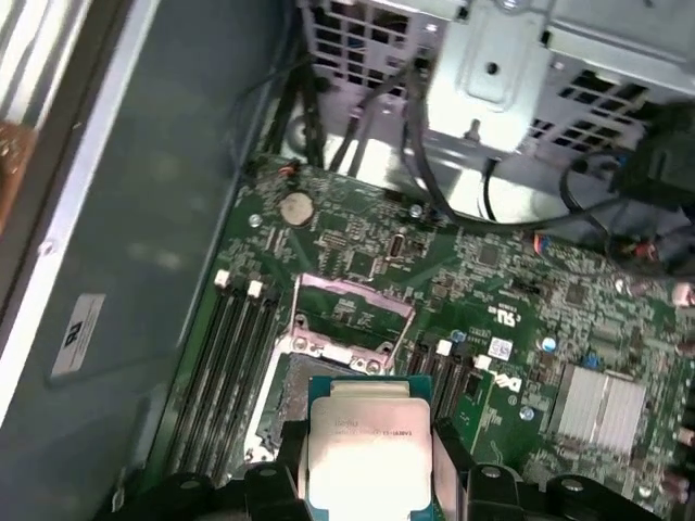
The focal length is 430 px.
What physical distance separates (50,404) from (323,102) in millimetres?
235

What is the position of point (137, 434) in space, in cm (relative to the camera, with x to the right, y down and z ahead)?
(-12.0, 9.8, 24.6)

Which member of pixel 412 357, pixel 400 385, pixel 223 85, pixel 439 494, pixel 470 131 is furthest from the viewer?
pixel 412 357

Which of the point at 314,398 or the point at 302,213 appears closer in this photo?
the point at 314,398

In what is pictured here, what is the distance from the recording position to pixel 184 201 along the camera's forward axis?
0.211 metres

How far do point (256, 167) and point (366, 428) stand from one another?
18.2 centimetres

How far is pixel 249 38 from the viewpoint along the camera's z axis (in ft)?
0.738

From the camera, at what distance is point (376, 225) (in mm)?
271

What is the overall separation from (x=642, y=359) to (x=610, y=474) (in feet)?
0.237

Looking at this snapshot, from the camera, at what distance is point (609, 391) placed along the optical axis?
9.85 inches

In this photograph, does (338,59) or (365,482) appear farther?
(338,59)

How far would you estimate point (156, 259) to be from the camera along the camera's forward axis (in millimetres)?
201

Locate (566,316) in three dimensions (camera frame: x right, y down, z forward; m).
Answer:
(0.137, 0.032, 0.265)

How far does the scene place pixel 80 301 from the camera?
0.153m

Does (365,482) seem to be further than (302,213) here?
No

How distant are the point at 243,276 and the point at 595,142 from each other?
23.2 centimetres

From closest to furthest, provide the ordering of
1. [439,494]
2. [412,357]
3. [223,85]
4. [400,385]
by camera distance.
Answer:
[439,494]
[400,385]
[223,85]
[412,357]

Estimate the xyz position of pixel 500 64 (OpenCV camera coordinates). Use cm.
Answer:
(7.0, -9.1, 19.4)

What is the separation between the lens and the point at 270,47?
25.8cm

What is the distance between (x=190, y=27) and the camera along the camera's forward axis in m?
0.169

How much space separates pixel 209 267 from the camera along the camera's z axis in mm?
267

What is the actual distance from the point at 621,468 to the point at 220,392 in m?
0.246

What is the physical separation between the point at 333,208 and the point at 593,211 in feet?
0.505
